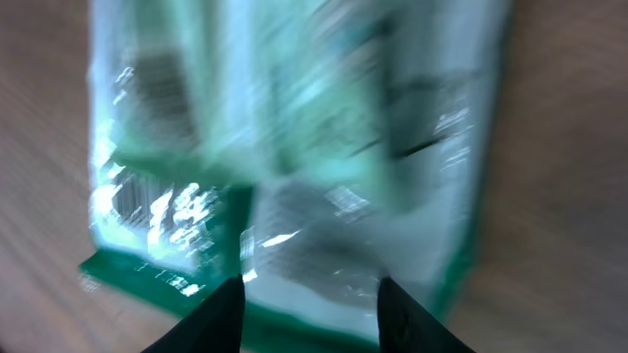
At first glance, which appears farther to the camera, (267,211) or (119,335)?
(119,335)

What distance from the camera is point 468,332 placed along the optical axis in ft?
0.318

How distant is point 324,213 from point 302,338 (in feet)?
0.165

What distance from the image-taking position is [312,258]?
96 mm

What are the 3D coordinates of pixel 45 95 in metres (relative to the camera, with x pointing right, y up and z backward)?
(-0.133, 0.040, -0.155)

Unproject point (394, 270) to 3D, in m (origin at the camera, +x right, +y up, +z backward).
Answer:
(0.022, -0.026, -0.088)

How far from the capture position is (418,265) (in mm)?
85

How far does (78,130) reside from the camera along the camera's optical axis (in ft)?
0.495

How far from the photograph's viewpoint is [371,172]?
0.076 m

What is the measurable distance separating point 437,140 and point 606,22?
0.145ft

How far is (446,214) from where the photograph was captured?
0.255 ft

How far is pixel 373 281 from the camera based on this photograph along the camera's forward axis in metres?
0.092

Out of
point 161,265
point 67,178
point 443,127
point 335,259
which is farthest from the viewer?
point 67,178

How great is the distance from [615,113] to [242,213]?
100 mm

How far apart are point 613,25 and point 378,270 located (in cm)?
7.8

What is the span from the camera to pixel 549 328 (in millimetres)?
88

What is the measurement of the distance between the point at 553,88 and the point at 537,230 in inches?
1.42

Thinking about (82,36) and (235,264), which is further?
(82,36)

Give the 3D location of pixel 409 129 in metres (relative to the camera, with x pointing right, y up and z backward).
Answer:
(0.021, 0.010, -0.071)

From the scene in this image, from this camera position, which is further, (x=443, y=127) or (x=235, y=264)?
(x=235, y=264)

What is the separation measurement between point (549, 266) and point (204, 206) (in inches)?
4.01

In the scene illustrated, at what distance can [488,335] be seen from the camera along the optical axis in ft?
0.311

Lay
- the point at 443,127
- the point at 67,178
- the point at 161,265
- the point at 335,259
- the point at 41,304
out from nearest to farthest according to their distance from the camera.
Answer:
the point at 443,127, the point at 335,259, the point at 161,265, the point at 67,178, the point at 41,304
